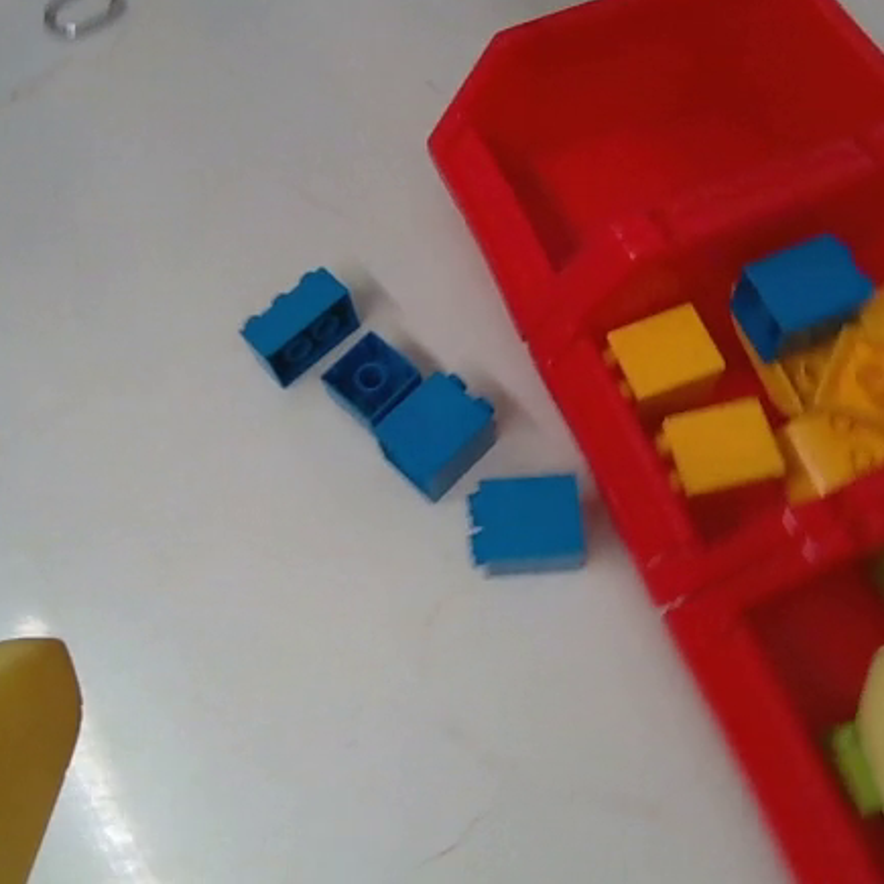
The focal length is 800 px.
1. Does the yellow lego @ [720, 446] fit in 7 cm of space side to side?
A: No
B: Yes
B
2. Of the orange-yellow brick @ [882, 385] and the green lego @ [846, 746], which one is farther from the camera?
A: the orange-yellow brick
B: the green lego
A
